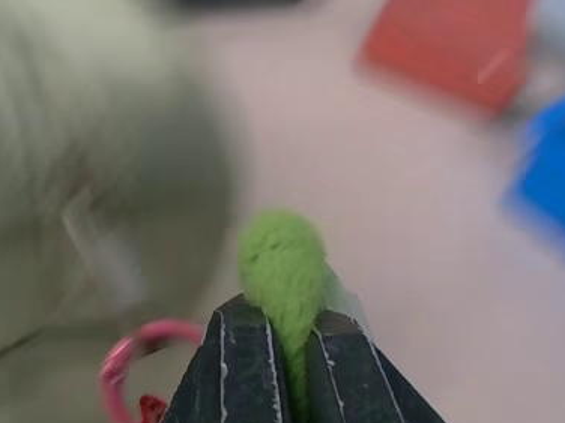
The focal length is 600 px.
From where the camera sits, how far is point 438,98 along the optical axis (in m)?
0.452

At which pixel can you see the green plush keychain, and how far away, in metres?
(283, 257), 0.087 metres

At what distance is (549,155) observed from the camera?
0.343 metres

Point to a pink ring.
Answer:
[135,362]

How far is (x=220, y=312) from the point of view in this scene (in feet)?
0.271

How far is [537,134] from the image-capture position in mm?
351

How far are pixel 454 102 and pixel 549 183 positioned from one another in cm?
12.0

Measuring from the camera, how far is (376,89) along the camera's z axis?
0.447 meters

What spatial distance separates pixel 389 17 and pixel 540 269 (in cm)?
20.9

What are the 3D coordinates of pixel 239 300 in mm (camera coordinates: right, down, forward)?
(-6, 13, 89)

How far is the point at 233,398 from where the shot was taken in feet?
0.215

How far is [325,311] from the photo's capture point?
86 millimetres

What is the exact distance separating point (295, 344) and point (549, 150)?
304 millimetres

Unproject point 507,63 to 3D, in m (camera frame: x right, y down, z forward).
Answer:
(0.159, -0.105, 0.446)

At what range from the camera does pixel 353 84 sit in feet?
1.456
